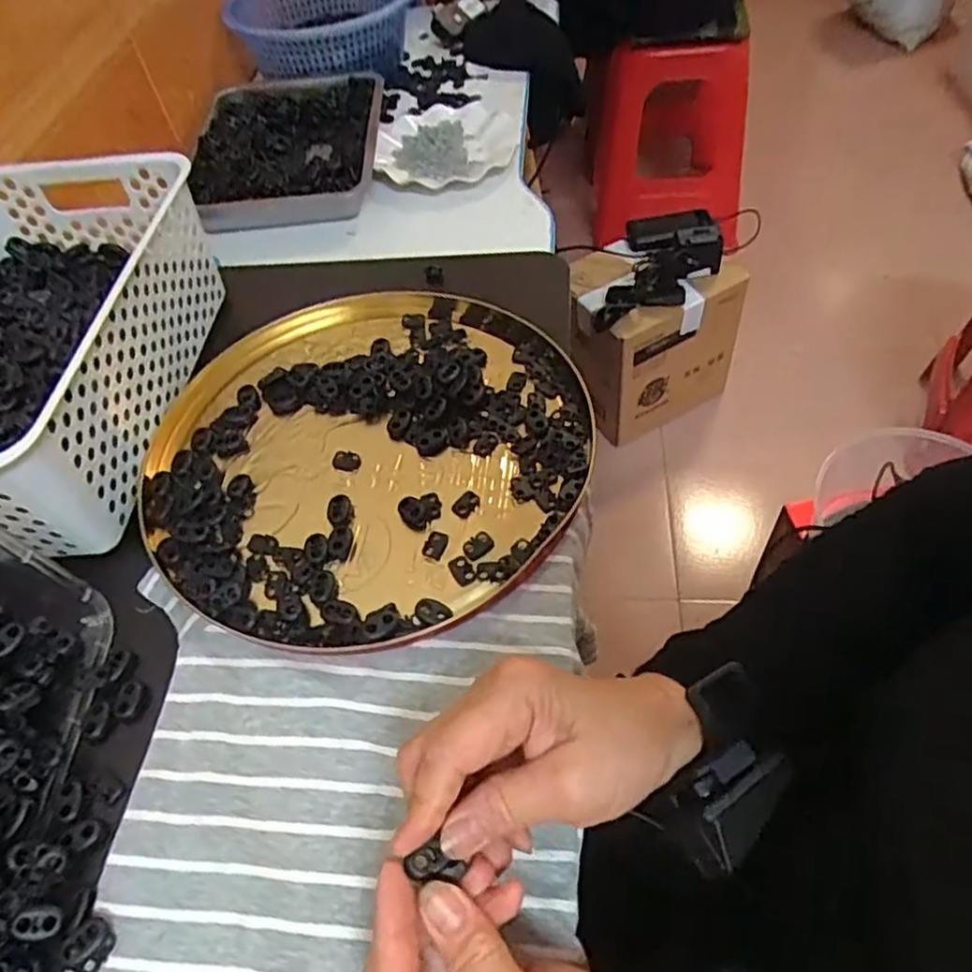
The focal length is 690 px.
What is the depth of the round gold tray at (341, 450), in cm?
46.6
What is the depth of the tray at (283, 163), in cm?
90.2
